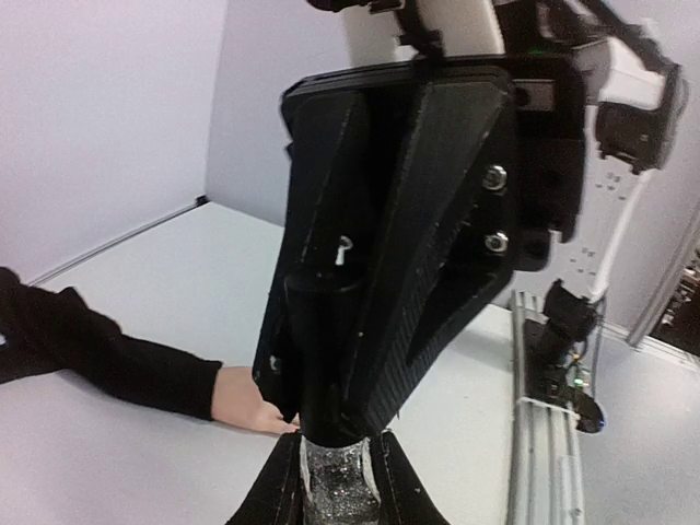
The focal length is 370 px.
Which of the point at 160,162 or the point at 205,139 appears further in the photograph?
the point at 205,139

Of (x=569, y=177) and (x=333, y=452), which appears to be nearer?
(x=333, y=452)

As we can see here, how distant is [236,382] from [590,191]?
1.519ft

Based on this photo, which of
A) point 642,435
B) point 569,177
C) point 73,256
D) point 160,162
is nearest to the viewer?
point 569,177

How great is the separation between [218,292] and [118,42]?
463 mm

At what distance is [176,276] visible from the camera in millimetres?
562

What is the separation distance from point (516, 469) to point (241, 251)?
566 mm

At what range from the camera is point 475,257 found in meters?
0.100

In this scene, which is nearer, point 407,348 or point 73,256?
point 407,348

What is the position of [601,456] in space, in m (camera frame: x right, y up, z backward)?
(0.345, -0.266, -0.359)

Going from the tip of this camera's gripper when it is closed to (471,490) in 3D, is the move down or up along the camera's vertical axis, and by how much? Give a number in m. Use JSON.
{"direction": "down", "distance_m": 0.198}

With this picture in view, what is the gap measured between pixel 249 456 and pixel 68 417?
20.3cm

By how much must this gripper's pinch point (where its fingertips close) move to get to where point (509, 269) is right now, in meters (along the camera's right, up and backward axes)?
(0.049, 0.048, -0.009)

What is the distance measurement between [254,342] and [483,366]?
1.095 ft

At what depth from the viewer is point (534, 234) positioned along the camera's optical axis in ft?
0.357

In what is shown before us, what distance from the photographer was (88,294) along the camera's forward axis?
47.1 centimetres

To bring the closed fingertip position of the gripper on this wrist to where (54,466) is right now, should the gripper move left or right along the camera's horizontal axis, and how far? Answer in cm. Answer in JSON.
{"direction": "left", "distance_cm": 27.7}

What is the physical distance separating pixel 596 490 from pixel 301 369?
0.475 m

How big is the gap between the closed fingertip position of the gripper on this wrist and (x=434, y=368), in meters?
0.436

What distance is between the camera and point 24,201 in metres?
0.430

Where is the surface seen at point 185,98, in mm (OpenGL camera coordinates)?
(-330, 332, -699)

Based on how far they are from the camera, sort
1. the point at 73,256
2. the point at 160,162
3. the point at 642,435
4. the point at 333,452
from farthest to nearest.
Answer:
the point at 160,162, the point at 73,256, the point at 642,435, the point at 333,452

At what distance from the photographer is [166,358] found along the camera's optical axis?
1.198 feet

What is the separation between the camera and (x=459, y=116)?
3.00 inches

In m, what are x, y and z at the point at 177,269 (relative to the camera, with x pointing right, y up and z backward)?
(-0.271, -0.024, -0.581)

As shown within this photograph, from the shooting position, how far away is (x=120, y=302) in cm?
47.8

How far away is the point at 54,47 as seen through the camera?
0.377 metres
